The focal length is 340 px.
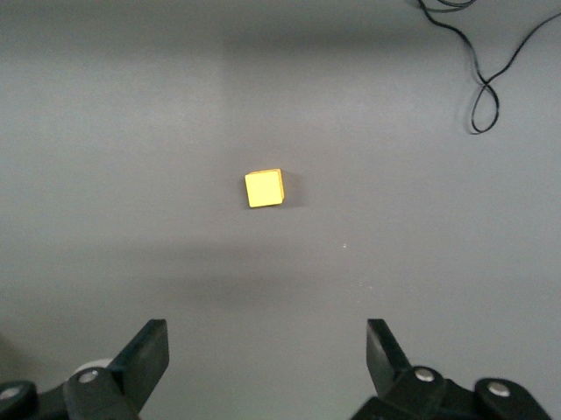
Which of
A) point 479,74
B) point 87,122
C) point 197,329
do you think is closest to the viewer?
point 479,74

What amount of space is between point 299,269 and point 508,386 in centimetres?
49.4

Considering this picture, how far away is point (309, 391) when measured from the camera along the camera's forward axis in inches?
24.86

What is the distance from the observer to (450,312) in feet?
1.912

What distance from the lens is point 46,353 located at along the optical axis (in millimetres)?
659

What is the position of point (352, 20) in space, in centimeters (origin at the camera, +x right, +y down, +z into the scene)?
(10.6, -29.0, 51.0)

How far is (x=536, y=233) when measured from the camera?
0.547 m

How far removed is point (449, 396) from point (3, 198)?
0.753 m

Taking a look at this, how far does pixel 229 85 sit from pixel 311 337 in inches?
17.97

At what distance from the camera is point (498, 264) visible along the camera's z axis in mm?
561

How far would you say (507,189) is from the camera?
53.8cm

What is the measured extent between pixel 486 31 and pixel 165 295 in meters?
0.677

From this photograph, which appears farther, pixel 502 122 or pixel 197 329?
pixel 197 329

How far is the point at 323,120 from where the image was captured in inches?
21.25

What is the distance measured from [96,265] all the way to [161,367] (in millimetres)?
553

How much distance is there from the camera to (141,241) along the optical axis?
0.601 meters

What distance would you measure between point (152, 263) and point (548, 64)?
71.0 cm

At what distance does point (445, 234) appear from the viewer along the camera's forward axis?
0.559 meters

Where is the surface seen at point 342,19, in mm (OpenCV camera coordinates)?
(90, -291, 511)

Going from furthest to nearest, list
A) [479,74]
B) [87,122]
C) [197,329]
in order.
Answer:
[197,329] > [87,122] > [479,74]

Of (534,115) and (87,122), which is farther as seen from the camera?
(87,122)

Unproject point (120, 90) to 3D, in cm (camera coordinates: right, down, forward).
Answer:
(-26.7, -19.9, 55.5)
